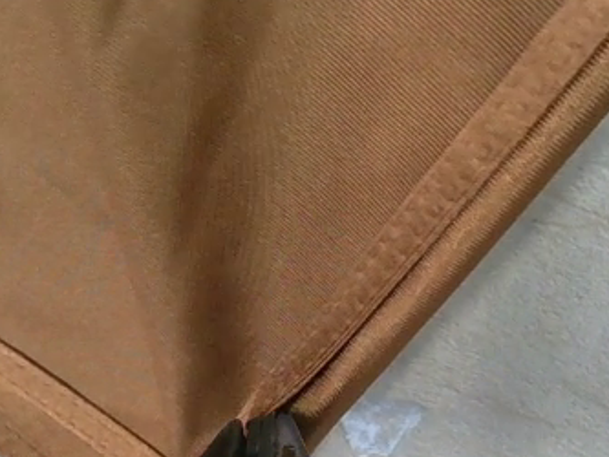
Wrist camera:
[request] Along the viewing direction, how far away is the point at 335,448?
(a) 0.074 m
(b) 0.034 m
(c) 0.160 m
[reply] (c) 0.160 m
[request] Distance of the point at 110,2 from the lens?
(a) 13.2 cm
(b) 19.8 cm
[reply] (a) 13.2 cm
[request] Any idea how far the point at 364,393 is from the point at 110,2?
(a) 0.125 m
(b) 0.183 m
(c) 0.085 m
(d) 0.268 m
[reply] (c) 0.085 m
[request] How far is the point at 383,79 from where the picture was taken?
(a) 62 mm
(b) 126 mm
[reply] (b) 126 mm
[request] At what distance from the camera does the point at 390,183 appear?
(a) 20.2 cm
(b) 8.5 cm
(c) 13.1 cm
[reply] (c) 13.1 cm
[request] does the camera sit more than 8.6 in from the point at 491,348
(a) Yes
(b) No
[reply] (b) No
